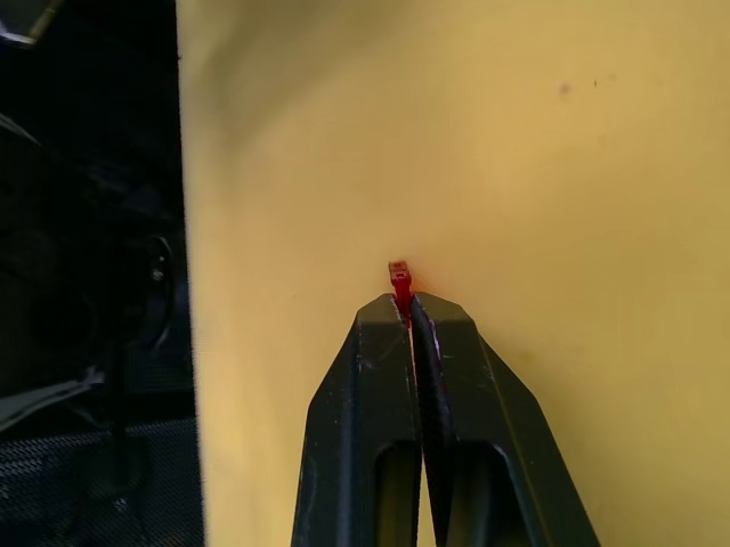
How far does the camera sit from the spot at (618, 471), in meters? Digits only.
0.080
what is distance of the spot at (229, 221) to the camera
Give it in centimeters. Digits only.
17.9
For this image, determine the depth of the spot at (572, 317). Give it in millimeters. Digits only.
87
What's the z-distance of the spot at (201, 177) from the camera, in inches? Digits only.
7.8
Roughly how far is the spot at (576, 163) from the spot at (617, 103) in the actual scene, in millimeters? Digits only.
13
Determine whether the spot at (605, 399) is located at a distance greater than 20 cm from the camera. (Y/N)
N.
